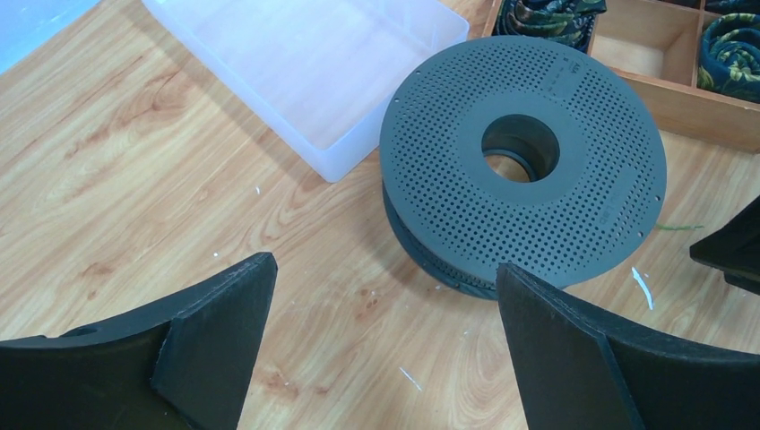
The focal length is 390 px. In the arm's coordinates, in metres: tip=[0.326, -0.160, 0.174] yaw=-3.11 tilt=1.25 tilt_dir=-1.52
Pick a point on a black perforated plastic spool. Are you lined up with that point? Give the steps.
Black perforated plastic spool: at (563, 224)
Where the gripper would land if it went straight down: (399, 319)
Gap right in the image ~ 0.110 m
Gap up in the image ~ 0.054 m
Image right, in the arm's axes = (cos(yaw), sin(yaw)) = (cos(-3.11), sin(-3.11)) = (-1.000, -0.032)
Image up, in the arm's axes = (-sin(yaw), cos(yaw)) = (0.032, -1.000)
Move = gap right * image right + gap up * image up = 0.110 * (-1.000, -0.032) + 0.054 * (0.032, -1.000) = (-0.108, -0.058) m
New position = tip + move = (0.326, -0.160) + (-0.108, -0.058) = (0.218, -0.218) m
Distance to move = sqrt((-0.108)**2 + (-0.058)**2) = 0.123 m
Lined up (within 0.02 m)? 0.123 >= 0.02, so no
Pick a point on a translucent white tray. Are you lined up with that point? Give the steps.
Translucent white tray: at (315, 58)
Where the gripper would land if it went straight down: (399, 319)
Gap right in the image ~ -0.084 m
Gap up in the image ~ 0.249 m
Image right, in the arm's axes = (cos(yaw), sin(yaw)) = (cos(-3.11), sin(-3.11)) = (-1.000, -0.032)
Image up, in the arm's axes = (-sin(yaw), cos(yaw)) = (0.032, -1.000)
Move = gap right * image right + gap up * image up = -0.084 * (-1.000, -0.032) + 0.249 * (0.032, -1.000) = (0.092, -0.246) m
New position = tip + move = (0.326, -0.160) + (0.092, -0.246) = (0.418, -0.406) m
Distance to move = sqrt(0.092**2 + (-0.246)**2) = 0.263 m
Lined up (within 0.02 m)? 0.263 >= 0.02, so no
